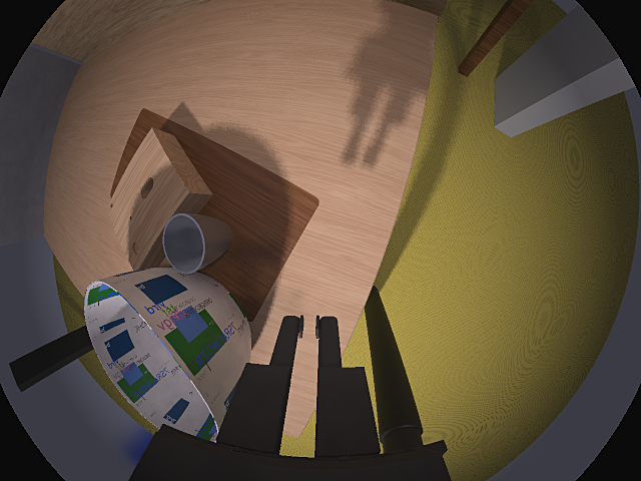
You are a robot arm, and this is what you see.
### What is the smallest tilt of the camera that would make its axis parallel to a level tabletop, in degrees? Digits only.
80

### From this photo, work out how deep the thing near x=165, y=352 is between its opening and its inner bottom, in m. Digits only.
0.16

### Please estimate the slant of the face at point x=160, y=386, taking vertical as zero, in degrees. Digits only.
6

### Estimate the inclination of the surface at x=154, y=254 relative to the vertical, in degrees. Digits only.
1

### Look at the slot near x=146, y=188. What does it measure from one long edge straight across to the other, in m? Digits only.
0.02

